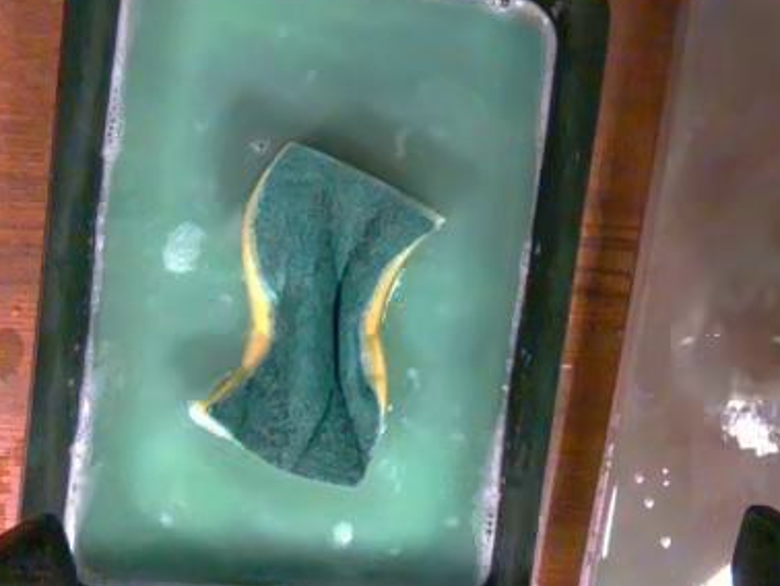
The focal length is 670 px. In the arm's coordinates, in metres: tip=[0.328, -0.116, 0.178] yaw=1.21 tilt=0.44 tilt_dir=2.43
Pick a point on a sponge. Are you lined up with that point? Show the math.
Sponge: at (320, 310)
Spot straight below the gripper: (340, 378)
Error right in the picture ≈ -0.008 m
Error up in the picture ≈ 0.027 m
Picture right, in the arm's axes = (cos(yaw), sin(yaw)) = (cos(1.21), sin(1.21)) = (0.353, 0.936)
Picture up, in the arm's axes = (-sin(yaw), cos(yaw)) = (-0.936, 0.353)
Move = error right × picture right + error up × picture up = -0.008 × (0.353, 0.936) + 0.027 × (-0.936, 0.353) = (-0.028, 0.002) m
Goal = tip + move = (0.328, -0.116) + (-0.028, 0.002) = (0.300, -0.114) m
Length of the move = √((-0.028)² + 0.002²) = 0.028 m
Lined up (within 0.02 m)? 0.028 ≥ 0.02, so no
